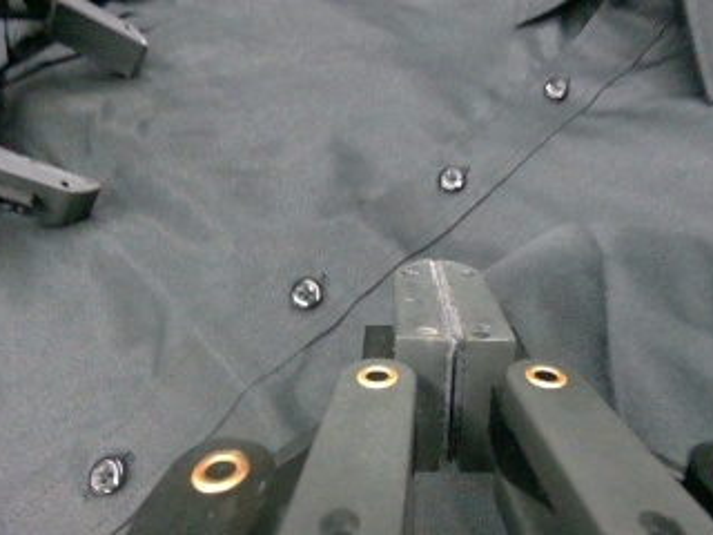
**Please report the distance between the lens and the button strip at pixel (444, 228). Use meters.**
0.165

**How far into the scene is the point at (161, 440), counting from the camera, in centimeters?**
14.2

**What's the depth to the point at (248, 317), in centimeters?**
15.7

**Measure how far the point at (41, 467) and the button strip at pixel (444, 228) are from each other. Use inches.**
5.6

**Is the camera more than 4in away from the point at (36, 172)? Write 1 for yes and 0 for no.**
1

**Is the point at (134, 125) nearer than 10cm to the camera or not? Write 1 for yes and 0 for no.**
0

